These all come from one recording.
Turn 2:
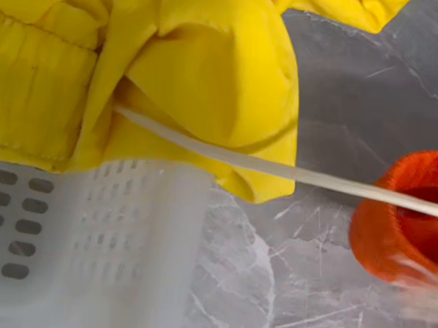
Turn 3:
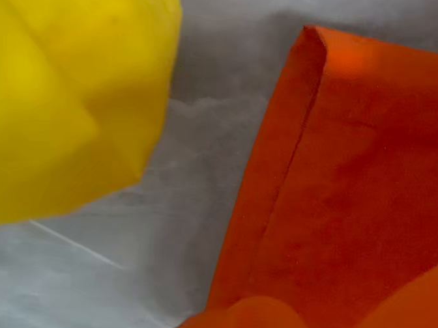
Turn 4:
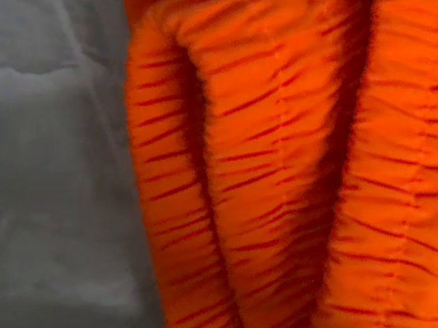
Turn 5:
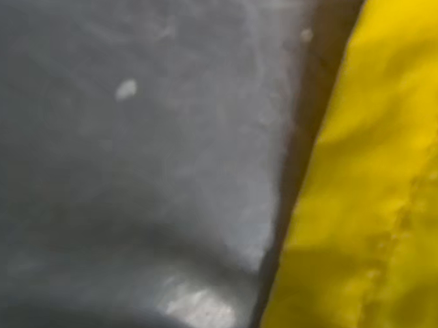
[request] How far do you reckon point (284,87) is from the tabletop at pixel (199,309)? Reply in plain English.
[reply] ~4.7 centimetres
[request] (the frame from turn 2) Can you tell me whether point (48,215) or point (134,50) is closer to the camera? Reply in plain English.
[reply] Pretty sure it's point (134,50).
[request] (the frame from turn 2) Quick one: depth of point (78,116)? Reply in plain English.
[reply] Roughly 20.5 centimetres from the viewpoint.
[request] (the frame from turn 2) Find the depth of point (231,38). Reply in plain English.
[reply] Somewhere near 14.3 centimetres.
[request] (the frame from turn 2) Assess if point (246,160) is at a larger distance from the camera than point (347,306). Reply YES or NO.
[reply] NO.
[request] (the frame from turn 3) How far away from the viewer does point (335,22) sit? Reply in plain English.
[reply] It's roughly 21.4 centimetres from the lens.
